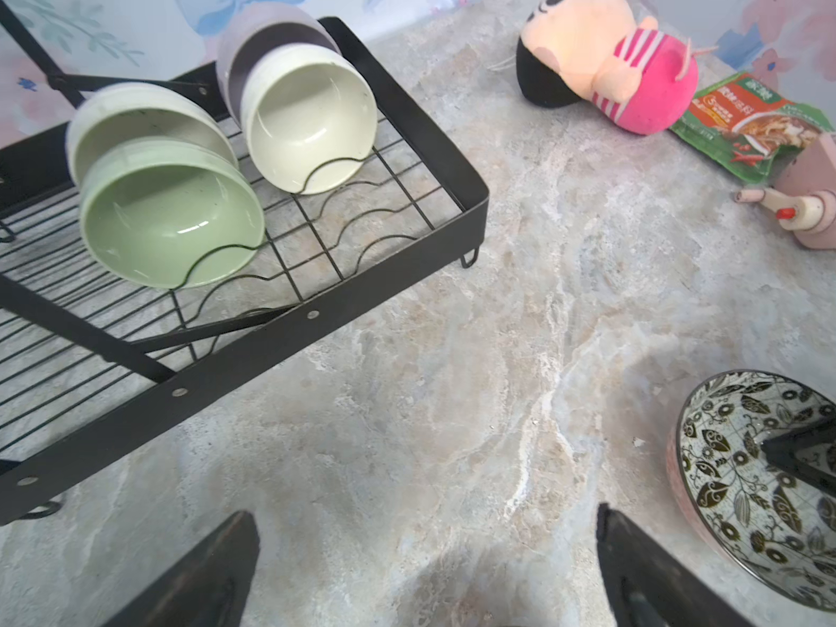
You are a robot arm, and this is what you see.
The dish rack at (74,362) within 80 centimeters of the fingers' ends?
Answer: Yes
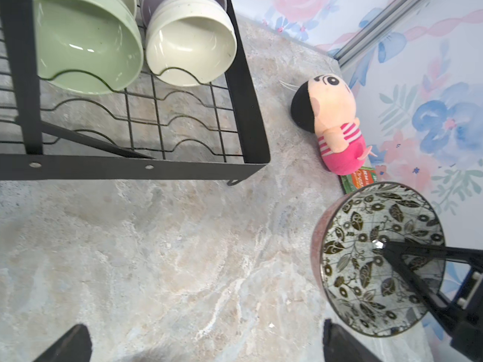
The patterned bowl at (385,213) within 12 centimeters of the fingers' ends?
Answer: No
